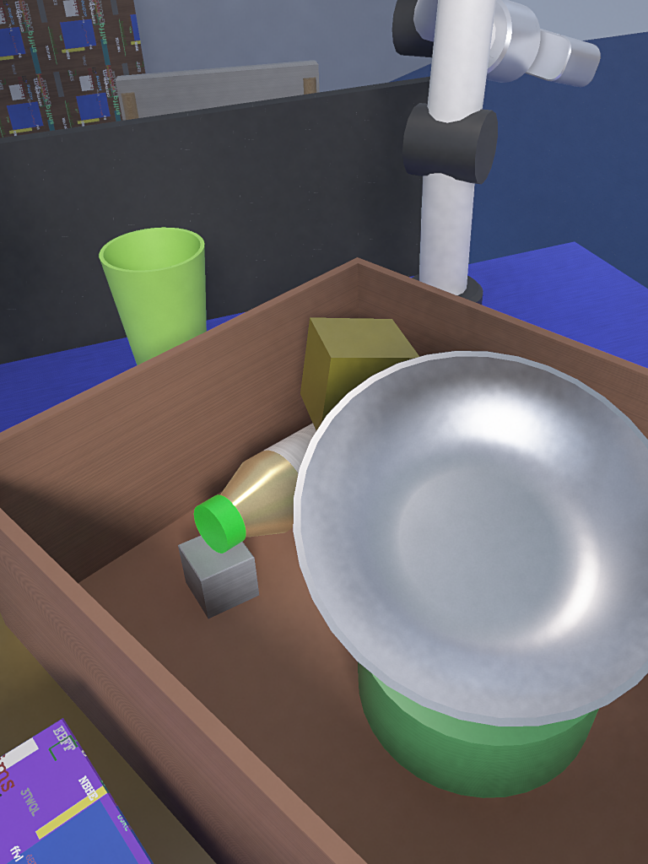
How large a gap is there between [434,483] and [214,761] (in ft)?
0.518

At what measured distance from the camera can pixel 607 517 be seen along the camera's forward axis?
357mm

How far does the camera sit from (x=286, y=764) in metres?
0.382

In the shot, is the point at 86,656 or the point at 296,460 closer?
the point at 86,656

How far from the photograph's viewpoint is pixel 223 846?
0.325m

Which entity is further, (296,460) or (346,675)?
(296,460)

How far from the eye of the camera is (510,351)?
0.483 metres

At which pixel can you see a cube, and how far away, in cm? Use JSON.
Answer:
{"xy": [218, 575], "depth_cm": 43.9}

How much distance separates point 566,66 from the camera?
781 mm

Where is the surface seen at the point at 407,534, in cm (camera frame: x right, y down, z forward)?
(3.7, 4.6, 35.6)

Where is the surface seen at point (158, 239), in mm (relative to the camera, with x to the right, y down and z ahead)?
(-131, -153, 633)

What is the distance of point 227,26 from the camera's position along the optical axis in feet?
11.693

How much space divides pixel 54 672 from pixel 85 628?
118 mm

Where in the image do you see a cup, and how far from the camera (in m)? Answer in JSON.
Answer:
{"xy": [160, 294], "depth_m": 0.584}

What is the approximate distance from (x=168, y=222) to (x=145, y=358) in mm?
379

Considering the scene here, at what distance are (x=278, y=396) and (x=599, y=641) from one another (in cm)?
28.1

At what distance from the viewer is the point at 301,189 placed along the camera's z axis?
98.8 cm

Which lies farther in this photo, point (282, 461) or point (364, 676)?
point (282, 461)

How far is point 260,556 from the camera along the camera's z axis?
1.610ft
